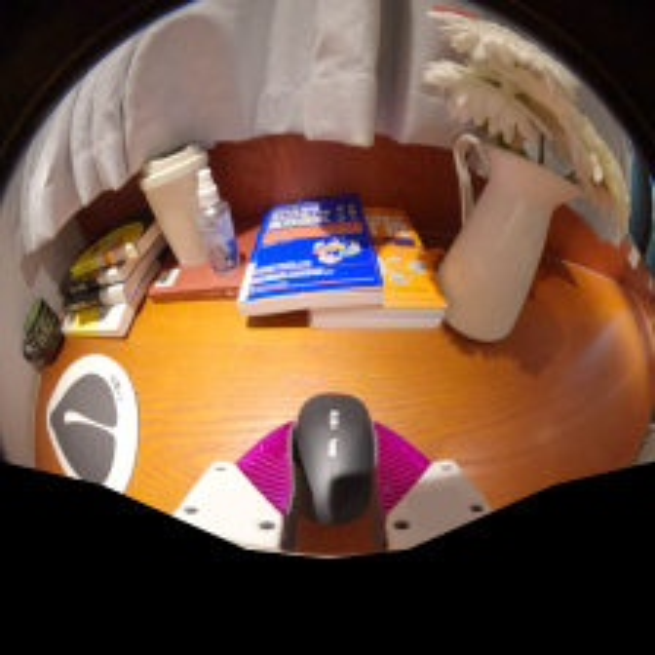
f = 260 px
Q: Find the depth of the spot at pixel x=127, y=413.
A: around 20.6 centimeters
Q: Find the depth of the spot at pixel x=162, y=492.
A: around 16.3 centimeters
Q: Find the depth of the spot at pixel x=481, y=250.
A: around 21.5 centimeters
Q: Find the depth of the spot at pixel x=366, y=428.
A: around 12.9 centimeters
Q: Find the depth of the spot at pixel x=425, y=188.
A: around 34.6 centimeters
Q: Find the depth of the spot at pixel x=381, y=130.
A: around 23.4 centimeters
